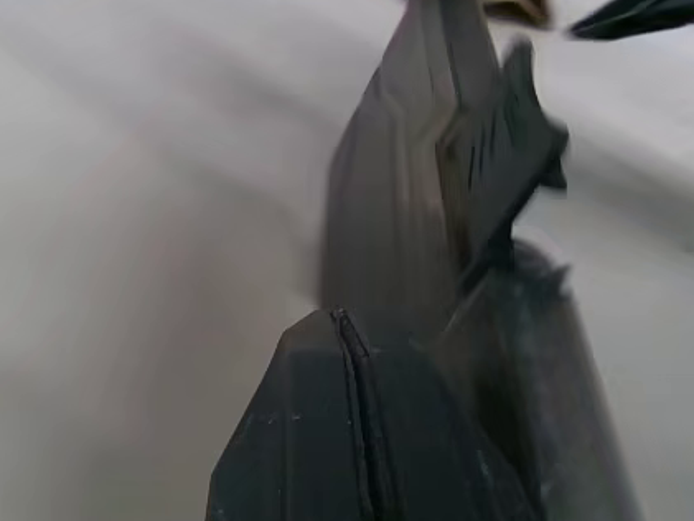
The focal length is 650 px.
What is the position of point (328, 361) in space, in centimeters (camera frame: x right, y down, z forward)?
(-0.2, 1.1, 7.1)

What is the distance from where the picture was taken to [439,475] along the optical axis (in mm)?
60

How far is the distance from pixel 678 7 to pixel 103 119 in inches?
7.93

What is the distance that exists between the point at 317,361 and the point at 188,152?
18.7 centimetres

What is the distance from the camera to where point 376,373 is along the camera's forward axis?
0.231 ft

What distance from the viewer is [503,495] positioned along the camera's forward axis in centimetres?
6.1

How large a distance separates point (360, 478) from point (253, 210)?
182 millimetres

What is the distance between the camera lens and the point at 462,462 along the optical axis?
6.2 cm

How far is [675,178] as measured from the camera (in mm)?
388

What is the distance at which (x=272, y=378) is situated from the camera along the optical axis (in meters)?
0.07

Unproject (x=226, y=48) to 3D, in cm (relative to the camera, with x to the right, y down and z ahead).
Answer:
(-5.6, -9.9, 30.1)

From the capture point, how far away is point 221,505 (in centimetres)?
6.0

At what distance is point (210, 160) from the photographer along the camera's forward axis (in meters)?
0.24

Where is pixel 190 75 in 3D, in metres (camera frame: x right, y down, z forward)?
(-0.067, -0.080, 0.277)

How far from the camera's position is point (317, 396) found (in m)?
0.07
